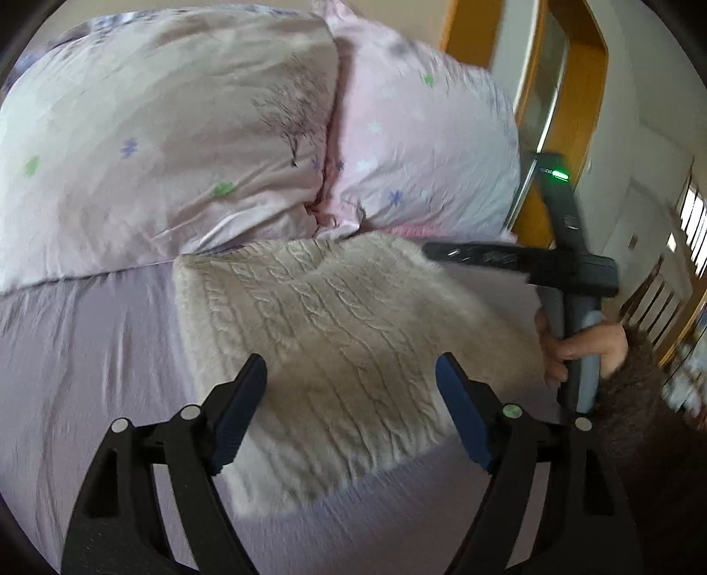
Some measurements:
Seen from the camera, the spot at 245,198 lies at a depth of 273 mm.
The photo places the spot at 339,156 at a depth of 360 mm.
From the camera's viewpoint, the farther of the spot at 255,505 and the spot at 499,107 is the spot at 499,107.
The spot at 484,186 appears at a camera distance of 423 mm.
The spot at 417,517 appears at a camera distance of 121 mm.
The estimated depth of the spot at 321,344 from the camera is 147 mm.
